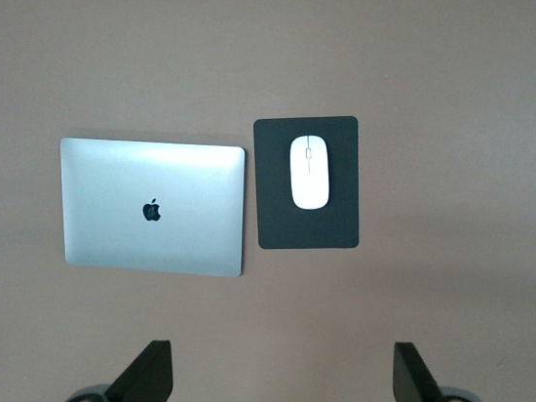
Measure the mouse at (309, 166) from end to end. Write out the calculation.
Physical size ≈ 11.2 cm
Edges: (309, 136), (309, 209)
Size in pixels = 209 − 136 = 73 px
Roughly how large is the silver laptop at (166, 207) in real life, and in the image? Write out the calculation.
Physical size ≈ 30.5 cm
Edges: (62, 202), (242, 212)
Size in pixels = √((242 − 62)² + (212 − 202)²) = 180 px
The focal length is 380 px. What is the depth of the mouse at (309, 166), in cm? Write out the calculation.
Depth = focal length × physical size ÷ size in pixels = 380 × 11.2 ÷ 73 = 58.3 cm
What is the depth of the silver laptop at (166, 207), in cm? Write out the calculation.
Depth = focal length × physical size ÷ size in pixels = 380 × 30.5 ÷ 180 = 64.4 cm
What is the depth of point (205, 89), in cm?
59.0
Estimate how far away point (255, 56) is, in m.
0.58
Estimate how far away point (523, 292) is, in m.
0.61
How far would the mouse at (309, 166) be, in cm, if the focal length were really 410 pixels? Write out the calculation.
Depth = focal length × physical size ÷ size in pixels = 410 × 11.2 ÷ 73 = 62.9 cm
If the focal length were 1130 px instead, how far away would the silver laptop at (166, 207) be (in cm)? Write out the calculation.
Depth = focal length × physical size ÷ size in pixels = 1130 × 30.5 ÷ 180 = 191.5 cm
